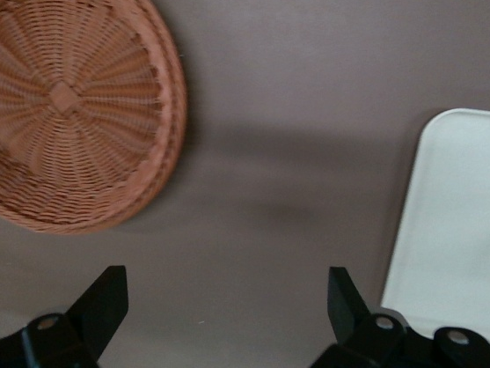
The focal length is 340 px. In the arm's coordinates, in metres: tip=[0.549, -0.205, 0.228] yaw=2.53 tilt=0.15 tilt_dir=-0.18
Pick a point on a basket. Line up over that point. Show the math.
Basket: at (60, 95)
Spot straight below the gripper: (270, 163)
Offset right in the picture ~ -0.233 m
Offset up in the picture ~ 0.076 m
Picture right, in the arm's axes = (cos(yaw), sin(yaw)) = (cos(2.53), sin(2.53)) = (-0.819, 0.574)
Picture up, in the arm's axes = (-sin(yaw), cos(yaw)) = (-0.574, -0.819)
Move = offset right * picture right + offset up * picture up = -0.233 * (-0.819, 0.574) + 0.076 * (-0.574, -0.819) = (0.147, -0.196) m
New position = tip + move = (0.549, -0.205) + (0.147, -0.196) = (0.696, -0.401) m
Length of the move = sqrt(0.147**2 + (-0.196)**2) = 0.245 m
Already lined up (within 0.02 m)? 0.245 >= 0.02, so no
